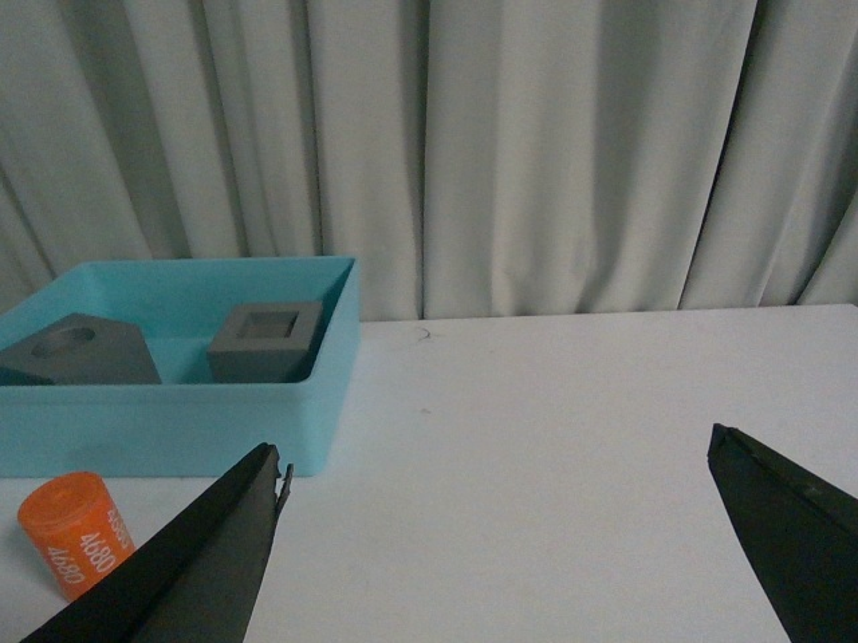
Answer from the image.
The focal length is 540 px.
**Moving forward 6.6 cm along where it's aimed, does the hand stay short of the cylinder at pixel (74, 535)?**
Yes

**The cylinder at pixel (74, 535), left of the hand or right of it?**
Left

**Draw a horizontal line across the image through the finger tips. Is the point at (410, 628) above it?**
No

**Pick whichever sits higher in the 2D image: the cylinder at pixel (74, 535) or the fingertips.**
The fingertips

